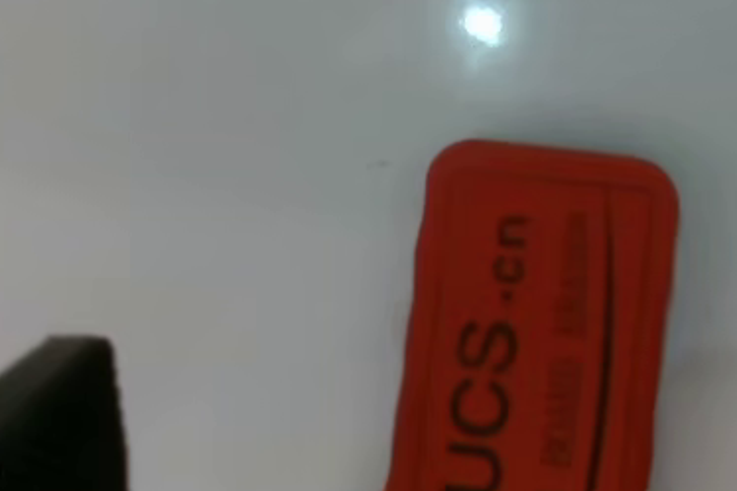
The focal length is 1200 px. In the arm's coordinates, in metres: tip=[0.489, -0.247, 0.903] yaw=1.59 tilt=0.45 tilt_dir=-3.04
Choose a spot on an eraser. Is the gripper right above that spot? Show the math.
Eraser: at (540, 365)
Where the gripper would land: (527, 254)
Gap right in the picture ≈ 0.004 m
Gap up in the picture ≈ -0.024 m
Picture right, in the arm's axes = (cos(yaw), sin(yaw)) = (cos(1.59), sin(1.59)) = (-0.019, 1.000)
Picture up, in the arm's axes = (-sin(yaw), cos(yaw)) = (-1.000, -0.019)
Move = gap right * picture right + gap up * picture up = 0.004 * (-0.019, 1.000) + (-0.024) * (-1.000, -0.019) = (0.024, 0.004) m
Goal = tip + move = (0.489, -0.247) + (0.024, 0.004) = (0.513, -0.243) m
Distance to move = sqrt(0.024^2 + 0.004^2) = 0.024 m
Lined up (within 0.02 m)? 0.024 >= 0.02, so no
